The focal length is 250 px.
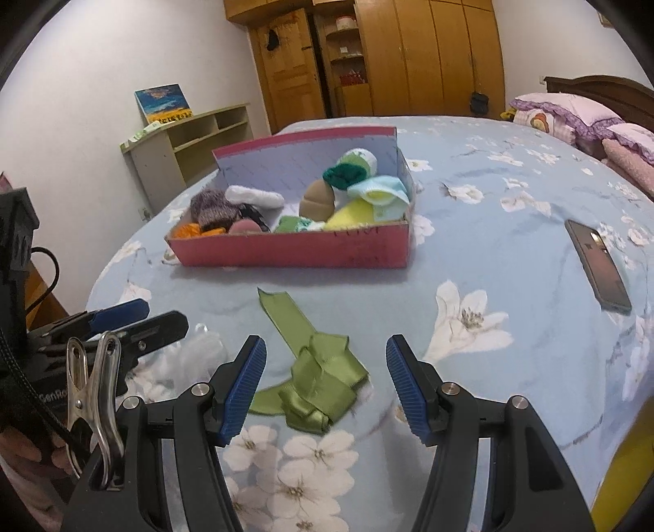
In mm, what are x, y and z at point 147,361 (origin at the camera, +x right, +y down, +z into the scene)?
(-173, 84, 187)

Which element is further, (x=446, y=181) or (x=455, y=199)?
(x=446, y=181)

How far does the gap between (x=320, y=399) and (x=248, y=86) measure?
3501mm

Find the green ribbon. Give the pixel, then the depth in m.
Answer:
[323,385], 0.151 m

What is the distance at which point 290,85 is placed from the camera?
2579 mm

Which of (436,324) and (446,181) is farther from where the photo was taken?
(446,181)

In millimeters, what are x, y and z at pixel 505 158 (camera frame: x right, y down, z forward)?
(437, -284, 454)

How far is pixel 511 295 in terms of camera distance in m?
0.172

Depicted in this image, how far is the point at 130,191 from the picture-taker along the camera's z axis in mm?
1164

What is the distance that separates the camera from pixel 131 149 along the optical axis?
41.59 inches

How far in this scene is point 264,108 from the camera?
290.8 centimetres

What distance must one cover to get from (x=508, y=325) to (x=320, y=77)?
3.444m

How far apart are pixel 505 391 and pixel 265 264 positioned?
0.241 meters

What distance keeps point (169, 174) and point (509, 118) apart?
2611 mm

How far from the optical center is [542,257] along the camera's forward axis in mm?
196

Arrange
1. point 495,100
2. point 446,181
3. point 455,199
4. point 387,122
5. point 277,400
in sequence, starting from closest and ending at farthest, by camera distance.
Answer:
1. point 277,400
2. point 455,199
3. point 446,181
4. point 387,122
5. point 495,100

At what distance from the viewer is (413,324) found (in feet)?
0.586

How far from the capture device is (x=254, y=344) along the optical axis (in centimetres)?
10.4
